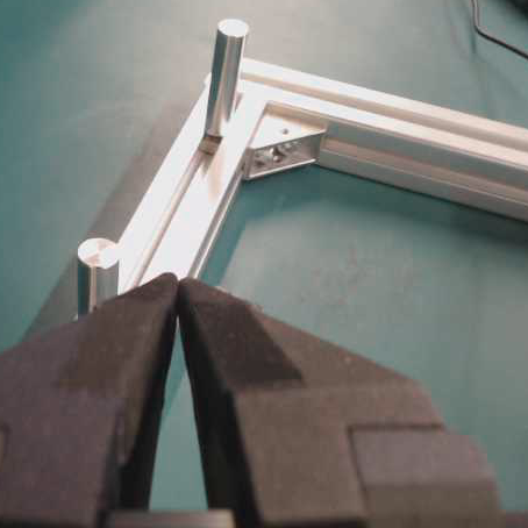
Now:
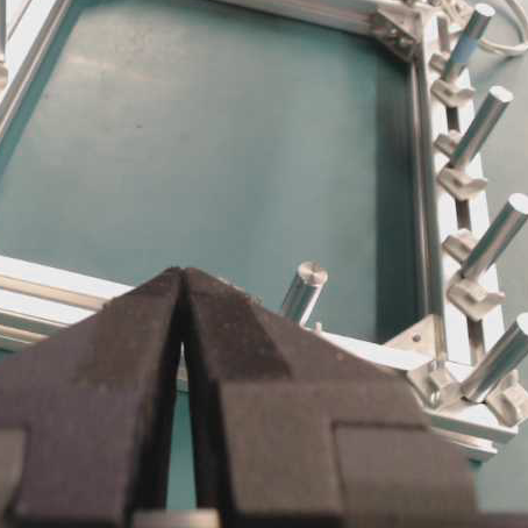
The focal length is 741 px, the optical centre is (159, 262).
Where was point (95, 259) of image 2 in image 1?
out of view
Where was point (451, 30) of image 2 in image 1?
out of view
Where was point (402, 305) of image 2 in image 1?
out of view
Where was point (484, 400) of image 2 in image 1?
out of view
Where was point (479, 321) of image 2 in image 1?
out of view
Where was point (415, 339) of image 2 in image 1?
out of view
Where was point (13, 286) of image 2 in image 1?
out of view
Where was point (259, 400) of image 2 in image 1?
on the gripper
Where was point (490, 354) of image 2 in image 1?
out of view
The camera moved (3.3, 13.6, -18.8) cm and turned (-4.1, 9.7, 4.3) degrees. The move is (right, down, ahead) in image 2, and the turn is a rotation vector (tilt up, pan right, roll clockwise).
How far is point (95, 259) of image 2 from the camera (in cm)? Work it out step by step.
Same point in image 1: out of view, so can't triangulate
Depth: about 37.2 cm
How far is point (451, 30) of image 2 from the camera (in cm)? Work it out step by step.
Same point in image 1: out of view, so can't triangulate
Depth: about 51.3 cm
